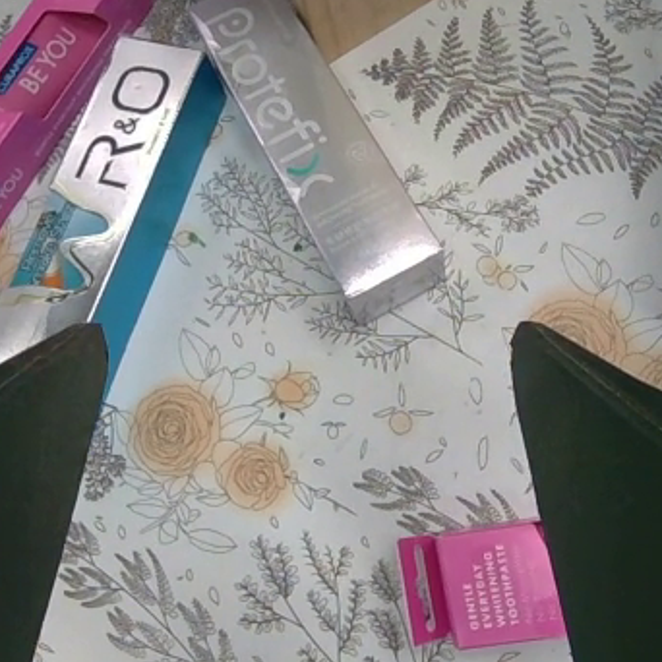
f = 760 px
1. As seen in the picture, which way should the gripper move horizontally to close the gap between itself and the small pink box at pixel (x=506, y=581)?
right
2. To bring the silver Protefix box at pixel (x=316, y=136) to the small pink box at pixel (x=506, y=581), should the robot move it toward the left or the right side of the image?
right
3. In the image, going from the silver Protefix box at pixel (x=316, y=136) to the small pink box at pixel (x=506, y=581), is the direction up or down?
down
